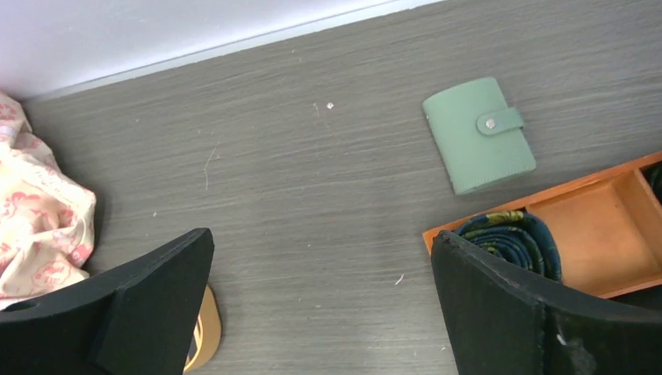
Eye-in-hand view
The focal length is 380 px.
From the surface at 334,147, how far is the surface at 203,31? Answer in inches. 9.8 in
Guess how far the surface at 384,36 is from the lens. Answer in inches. 17.6 in.
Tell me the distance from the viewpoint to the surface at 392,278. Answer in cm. Close to 37.5 cm.
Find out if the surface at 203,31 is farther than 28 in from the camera No
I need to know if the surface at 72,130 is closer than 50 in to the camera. Yes
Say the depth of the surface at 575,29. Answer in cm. Its depth is about 38.4 cm.
